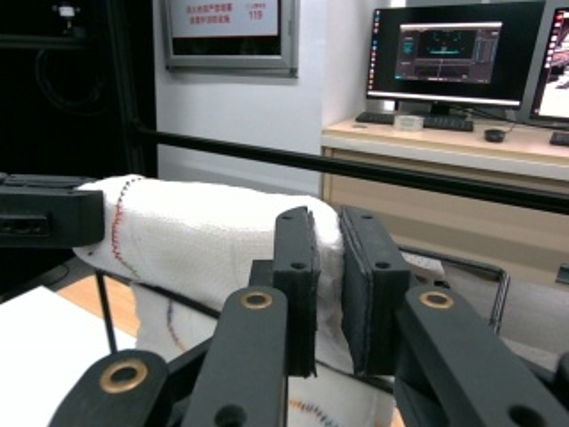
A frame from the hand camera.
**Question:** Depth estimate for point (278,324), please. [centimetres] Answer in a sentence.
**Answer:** It's about 6.1 centimeters away.

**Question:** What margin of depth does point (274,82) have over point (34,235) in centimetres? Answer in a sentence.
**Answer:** I'd say 127.8 centimeters.

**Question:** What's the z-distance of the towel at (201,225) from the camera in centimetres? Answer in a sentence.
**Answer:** It's 13.6 centimeters away.

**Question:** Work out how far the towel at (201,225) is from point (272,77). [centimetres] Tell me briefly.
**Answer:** Looks like 139.0 centimeters.

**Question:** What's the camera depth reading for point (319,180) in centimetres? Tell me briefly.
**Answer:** Roughly 146.5 centimeters.

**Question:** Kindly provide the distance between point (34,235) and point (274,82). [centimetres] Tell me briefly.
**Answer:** Around 137.2 centimeters, point to point.

